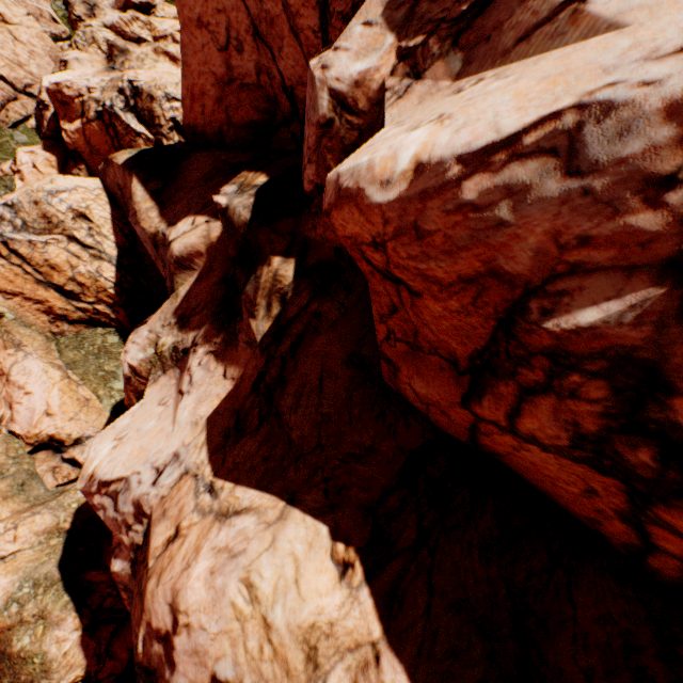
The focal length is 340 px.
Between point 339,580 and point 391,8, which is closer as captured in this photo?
point 339,580

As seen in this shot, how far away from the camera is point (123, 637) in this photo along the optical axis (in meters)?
17.6

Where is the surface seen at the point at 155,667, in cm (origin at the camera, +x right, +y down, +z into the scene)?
(-450, 788, 826)

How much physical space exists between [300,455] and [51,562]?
1753 cm

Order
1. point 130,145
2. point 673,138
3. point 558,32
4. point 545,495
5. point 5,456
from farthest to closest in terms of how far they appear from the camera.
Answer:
point 130,145
point 5,456
point 545,495
point 558,32
point 673,138

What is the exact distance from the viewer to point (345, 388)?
33.8 feet

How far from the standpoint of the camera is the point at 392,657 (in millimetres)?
6422

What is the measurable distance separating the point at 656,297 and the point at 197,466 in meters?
12.1

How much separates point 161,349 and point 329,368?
10881mm

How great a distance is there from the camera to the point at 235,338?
1377 centimetres

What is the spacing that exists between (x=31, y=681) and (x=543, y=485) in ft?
81.1

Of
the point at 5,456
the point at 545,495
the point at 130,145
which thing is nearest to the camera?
the point at 545,495

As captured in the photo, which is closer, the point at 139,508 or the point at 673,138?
the point at 673,138

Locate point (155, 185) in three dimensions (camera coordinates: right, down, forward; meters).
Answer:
(-11.61, -9.75, 21.30)

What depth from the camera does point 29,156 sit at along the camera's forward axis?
2700cm

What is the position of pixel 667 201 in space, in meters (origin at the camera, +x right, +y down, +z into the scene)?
(3.97, -1.71, 4.16)

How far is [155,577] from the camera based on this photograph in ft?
28.9

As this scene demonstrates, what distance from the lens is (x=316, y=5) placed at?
13430 millimetres

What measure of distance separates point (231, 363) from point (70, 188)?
20.8 meters

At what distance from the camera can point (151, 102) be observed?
24.6 meters

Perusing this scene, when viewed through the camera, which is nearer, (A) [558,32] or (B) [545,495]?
(A) [558,32]

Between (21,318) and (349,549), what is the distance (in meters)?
27.0

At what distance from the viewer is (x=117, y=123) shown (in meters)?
24.6
